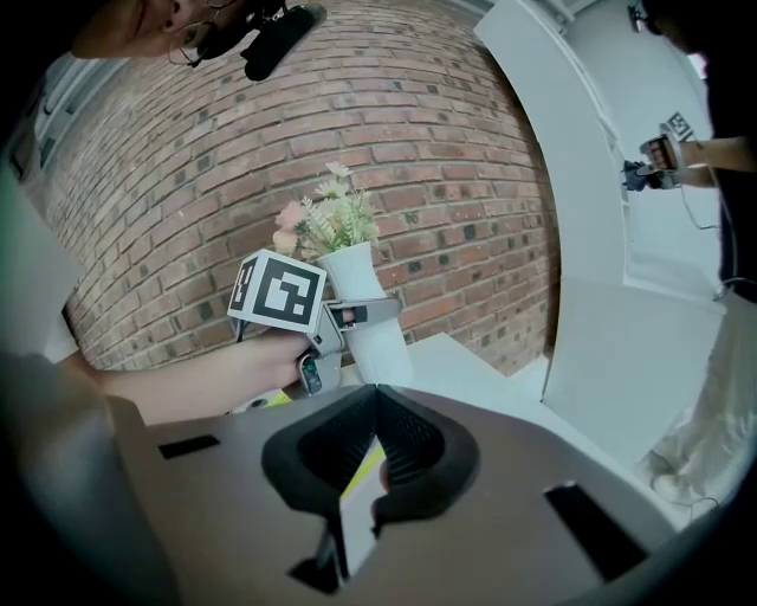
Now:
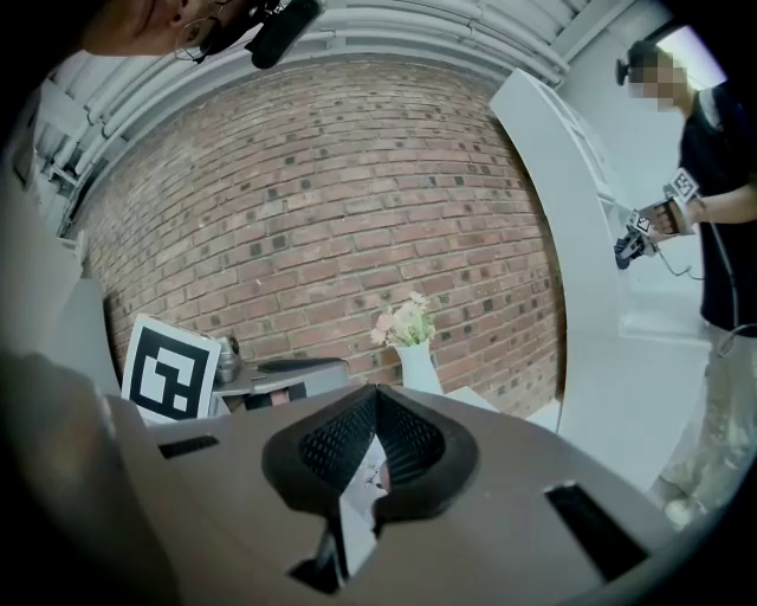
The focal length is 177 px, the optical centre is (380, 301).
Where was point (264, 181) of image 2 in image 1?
[196, 106]
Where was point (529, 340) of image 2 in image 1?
[518, 282]
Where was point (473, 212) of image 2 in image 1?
[450, 122]
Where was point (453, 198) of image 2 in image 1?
[424, 104]
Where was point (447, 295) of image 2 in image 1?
[416, 213]
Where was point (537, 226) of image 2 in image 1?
[528, 155]
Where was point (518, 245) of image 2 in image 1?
[506, 169]
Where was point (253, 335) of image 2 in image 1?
[178, 279]
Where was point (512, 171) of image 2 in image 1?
[499, 95]
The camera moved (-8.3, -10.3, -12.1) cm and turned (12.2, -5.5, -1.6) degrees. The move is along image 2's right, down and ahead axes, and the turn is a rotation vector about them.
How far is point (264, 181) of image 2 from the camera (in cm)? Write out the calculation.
Match in image 1: (196, 106)
Lens distortion: too large to triangulate
Depth ≈ 46.6 cm
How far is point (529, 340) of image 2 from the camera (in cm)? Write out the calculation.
Match in image 1: (518, 282)
Lens distortion: too large to triangulate
Depth ≈ 60.3 cm
